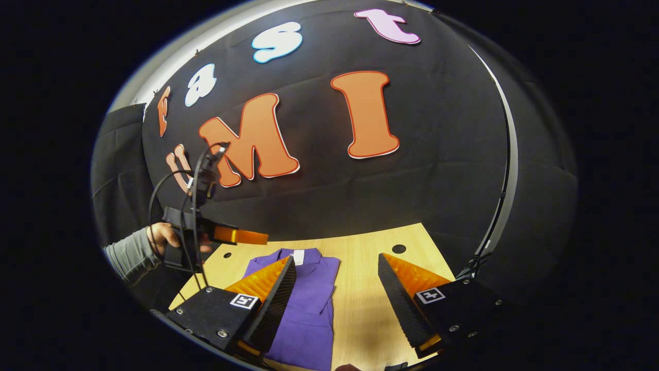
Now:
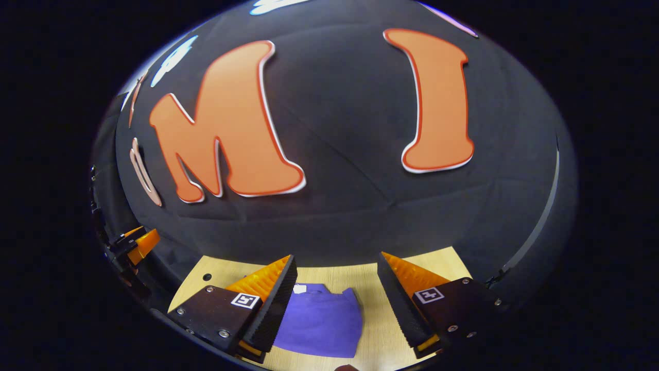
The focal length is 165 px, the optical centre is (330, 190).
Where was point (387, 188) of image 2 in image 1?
[344, 169]
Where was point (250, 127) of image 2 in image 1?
[271, 140]
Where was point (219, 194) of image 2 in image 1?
[252, 177]
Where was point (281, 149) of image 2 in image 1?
[287, 150]
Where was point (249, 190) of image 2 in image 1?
[270, 173]
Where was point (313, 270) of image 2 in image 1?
[311, 240]
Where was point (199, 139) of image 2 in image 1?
[242, 146]
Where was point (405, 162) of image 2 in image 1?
[350, 153]
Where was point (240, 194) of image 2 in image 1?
[264, 176]
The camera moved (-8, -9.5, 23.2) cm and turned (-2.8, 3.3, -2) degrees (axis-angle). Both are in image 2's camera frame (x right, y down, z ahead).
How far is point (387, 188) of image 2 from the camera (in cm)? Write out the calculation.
Match in image 1: (344, 169)
Lens distortion: small
With the camera's turn undone = (344, 169) rotated by (2.8, -3.3, 2) degrees = (335, 161)
Parallax in x = 335 - 387 = -52 px
Pixels from centre = 335 - 330 = 5 px
Depth = (focal length * move right - pixels from centre * move ahead) / parallax = (165 * (-8) - 5 * 23.2) / (-52) = (-1320 - 116) / (-52) = -1436 / (-52) = 27.6 cm
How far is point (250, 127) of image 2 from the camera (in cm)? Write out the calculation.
Match in image 1: (271, 140)
Lens distortion: too large to triangulate
Depth by eye ≈ 20.0 cm
